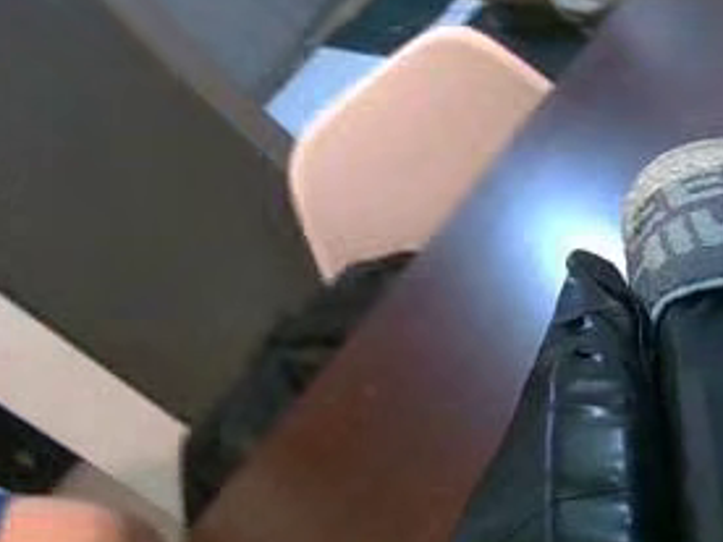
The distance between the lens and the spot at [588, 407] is 0.078 m.
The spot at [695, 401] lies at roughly 0.075 m from the camera.
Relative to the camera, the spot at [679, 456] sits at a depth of 0.072 m.
